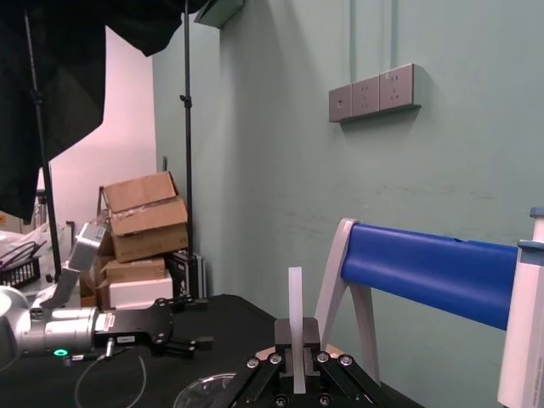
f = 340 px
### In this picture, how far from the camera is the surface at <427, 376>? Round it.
30 inches

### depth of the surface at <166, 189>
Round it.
73 inches

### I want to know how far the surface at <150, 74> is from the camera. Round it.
103 inches

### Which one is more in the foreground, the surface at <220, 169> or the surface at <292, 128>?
the surface at <292, 128>

